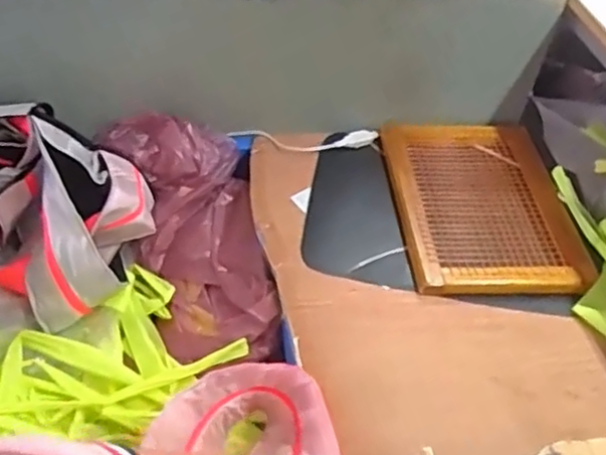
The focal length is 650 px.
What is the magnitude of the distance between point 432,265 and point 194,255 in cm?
32.9

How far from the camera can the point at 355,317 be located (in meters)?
0.816

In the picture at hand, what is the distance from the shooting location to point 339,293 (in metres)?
0.838

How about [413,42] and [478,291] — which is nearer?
[478,291]

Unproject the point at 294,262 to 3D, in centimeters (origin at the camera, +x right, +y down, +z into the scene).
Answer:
(-1.1, 4.6, 86.5)

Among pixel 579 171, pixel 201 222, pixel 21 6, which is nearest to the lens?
pixel 21 6

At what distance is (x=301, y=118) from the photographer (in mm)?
1088

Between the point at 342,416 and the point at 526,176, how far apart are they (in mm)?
501

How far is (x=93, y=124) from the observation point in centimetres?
100.6

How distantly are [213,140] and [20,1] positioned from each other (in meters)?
0.323

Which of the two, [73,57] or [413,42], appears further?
[413,42]

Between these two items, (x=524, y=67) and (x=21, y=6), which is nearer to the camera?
(x=21, y=6)

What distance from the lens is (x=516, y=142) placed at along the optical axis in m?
1.059

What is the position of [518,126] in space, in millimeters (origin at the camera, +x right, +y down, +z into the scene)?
(351, -165, 1087)

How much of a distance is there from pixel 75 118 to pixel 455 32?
0.591 meters

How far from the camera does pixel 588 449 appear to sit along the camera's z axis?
452 mm

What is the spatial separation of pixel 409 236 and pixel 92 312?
1.459 ft

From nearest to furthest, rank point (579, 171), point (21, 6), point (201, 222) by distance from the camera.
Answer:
1. point (21, 6)
2. point (201, 222)
3. point (579, 171)

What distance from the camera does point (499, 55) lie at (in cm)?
101.9

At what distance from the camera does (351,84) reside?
3.442 feet

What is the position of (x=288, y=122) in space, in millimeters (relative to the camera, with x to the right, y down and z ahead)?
(-24, -174, 1086)

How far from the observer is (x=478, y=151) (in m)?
1.025

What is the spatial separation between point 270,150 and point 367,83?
0.192m
